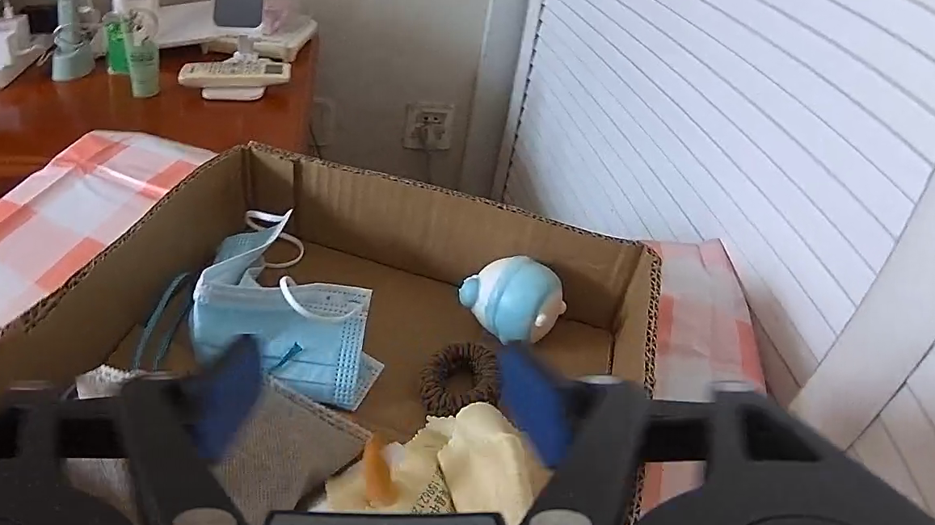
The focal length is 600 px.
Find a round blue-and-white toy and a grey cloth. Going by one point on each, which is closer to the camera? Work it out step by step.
Round blue-and-white toy: pixel (515, 296), depth: about 29.9 cm
Grey cloth: pixel (290, 442), depth: about 23.3 cm
Compare the depths: 23.3 < 29.9
Answer: grey cloth
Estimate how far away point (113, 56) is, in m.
0.722
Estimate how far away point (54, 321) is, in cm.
24.1
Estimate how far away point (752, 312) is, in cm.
38.6
